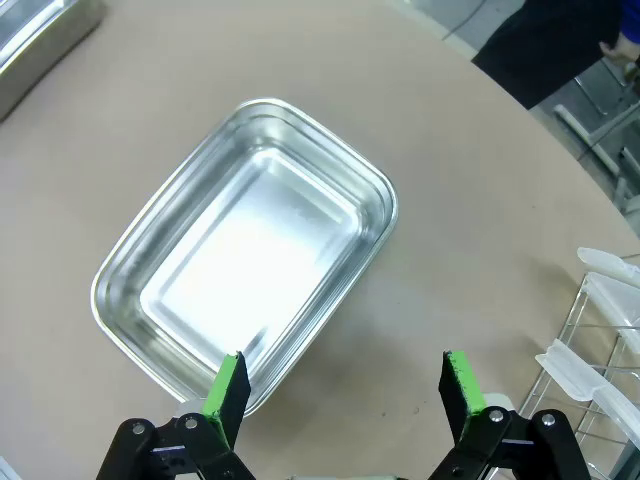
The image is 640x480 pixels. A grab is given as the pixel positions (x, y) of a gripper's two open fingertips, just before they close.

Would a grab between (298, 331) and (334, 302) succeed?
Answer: No

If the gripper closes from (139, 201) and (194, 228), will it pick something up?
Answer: Yes

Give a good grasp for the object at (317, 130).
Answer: [[297, 302], [335, 330]]

